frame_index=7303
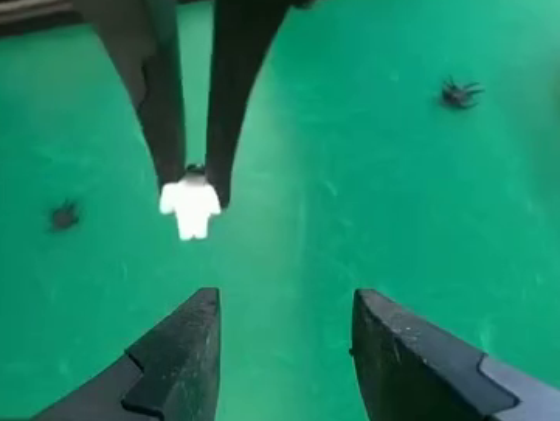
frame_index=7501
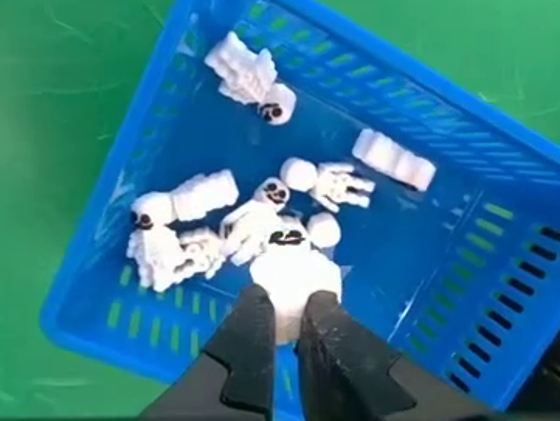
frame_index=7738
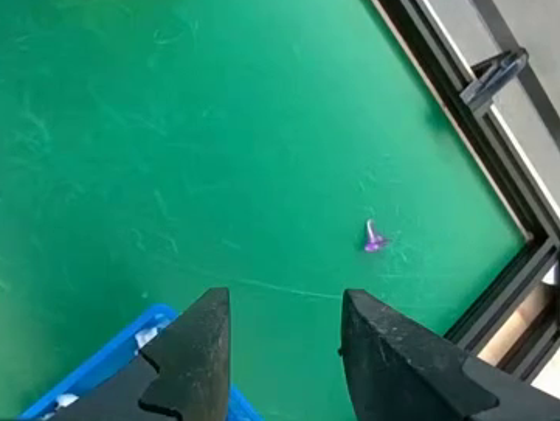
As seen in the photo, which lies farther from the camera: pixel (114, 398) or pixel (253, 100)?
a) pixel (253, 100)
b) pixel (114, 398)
a)
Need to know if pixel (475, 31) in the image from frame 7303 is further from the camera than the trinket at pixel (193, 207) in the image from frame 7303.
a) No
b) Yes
b)
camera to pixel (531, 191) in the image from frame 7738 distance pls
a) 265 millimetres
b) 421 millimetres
b)
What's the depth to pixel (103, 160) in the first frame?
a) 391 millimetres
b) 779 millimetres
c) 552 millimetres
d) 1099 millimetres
a)
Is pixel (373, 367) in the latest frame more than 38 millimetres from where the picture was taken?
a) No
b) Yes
b)
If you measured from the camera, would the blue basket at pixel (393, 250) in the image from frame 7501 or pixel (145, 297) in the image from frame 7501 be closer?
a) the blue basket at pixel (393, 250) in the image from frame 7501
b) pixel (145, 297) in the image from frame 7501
b)
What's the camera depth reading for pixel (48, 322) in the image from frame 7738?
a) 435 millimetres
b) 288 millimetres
b)
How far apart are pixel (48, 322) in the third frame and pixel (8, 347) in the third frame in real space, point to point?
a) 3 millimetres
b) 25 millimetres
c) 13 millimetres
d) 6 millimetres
b)
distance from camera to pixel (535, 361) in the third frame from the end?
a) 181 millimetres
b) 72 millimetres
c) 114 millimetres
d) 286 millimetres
d)
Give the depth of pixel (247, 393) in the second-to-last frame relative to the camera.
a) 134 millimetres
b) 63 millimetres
b)
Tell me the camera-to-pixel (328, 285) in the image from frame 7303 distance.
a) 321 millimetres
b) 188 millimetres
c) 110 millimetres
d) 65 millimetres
a)
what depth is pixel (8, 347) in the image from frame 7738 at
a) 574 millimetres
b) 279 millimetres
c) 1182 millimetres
b)
